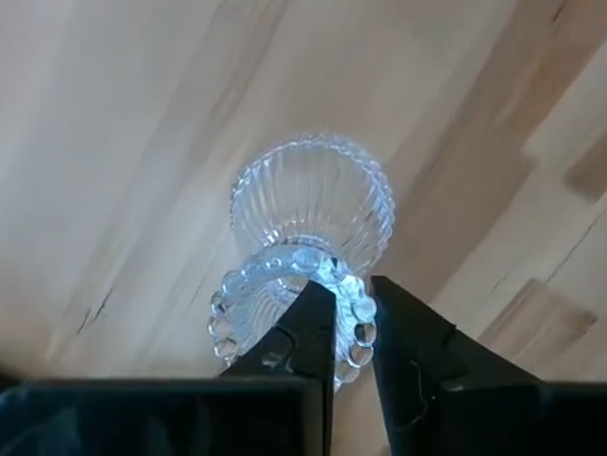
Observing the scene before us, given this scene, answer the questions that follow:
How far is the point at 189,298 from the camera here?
0.189 metres

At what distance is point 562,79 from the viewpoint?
0.158 meters

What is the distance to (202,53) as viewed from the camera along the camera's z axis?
0.156 metres

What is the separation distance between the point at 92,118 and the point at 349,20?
0.350 feet

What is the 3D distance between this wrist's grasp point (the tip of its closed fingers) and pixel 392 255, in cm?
7.8

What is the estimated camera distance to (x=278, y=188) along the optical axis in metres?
0.164

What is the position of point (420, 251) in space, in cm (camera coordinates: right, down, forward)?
(5.2, 1.0, 18.1)

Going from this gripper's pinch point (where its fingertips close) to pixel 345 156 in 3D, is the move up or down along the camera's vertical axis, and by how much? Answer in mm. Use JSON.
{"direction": "up", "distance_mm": 49}

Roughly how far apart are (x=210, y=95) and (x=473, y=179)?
0.370 ft

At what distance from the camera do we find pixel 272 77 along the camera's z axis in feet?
0.520

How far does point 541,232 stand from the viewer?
0.178 m

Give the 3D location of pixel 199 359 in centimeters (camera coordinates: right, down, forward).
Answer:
(-5.1, 6.4, 20.0)

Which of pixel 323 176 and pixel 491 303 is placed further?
pixel 491 303

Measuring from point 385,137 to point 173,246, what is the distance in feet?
0.334

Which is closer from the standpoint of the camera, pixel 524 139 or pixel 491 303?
pixel 524 139

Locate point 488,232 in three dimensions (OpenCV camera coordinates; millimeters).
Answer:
(82, 2, 179)

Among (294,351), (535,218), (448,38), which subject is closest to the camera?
(294,351)

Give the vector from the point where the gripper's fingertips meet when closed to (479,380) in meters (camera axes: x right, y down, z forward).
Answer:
(0.012, 0.001, -0.053)

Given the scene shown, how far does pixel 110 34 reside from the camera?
15.4 centimetres

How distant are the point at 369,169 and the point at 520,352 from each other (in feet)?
0.397

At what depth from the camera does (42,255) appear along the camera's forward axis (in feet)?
0.601

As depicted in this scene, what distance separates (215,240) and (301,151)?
0.054 meters

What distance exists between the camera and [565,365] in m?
0.201

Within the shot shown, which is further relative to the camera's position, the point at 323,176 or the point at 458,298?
the point at 458,298

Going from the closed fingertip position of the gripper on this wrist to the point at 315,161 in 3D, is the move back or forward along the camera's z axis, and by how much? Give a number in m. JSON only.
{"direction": "forward", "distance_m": 0.056}

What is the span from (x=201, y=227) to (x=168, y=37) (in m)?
0.075

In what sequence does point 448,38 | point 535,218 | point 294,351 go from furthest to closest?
point 535,218 → point 448,38 → point 294,351
